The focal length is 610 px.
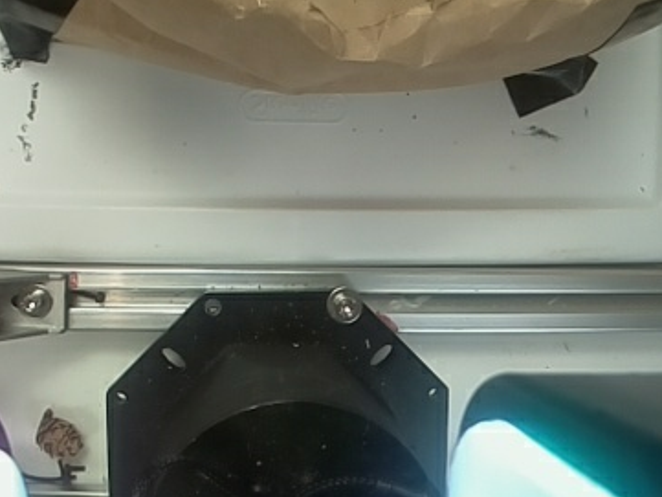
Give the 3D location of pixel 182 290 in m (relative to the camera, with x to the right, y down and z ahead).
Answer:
(-0.065, 0.019, 0.264)

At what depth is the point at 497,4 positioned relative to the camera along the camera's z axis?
6.82 inches

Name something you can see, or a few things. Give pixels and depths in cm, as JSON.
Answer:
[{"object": "aluminium rail", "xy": [541, 305], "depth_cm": 29.1}]

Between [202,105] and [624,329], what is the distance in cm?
21.8

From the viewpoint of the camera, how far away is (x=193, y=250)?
0.870 ft

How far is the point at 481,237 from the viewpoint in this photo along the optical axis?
28.7 cm

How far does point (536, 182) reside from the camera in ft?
0.96

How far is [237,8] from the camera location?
5.80 inches

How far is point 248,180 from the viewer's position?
269 millimetres

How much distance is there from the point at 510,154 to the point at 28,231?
221mm

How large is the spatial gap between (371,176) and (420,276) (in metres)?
0.05

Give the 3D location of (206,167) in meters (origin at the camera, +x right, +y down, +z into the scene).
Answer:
(-0.055, -0.036, 0.266)

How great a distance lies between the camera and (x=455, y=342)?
0.936 feet

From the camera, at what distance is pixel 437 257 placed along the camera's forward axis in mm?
284

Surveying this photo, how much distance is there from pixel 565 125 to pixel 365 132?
9.3 cm
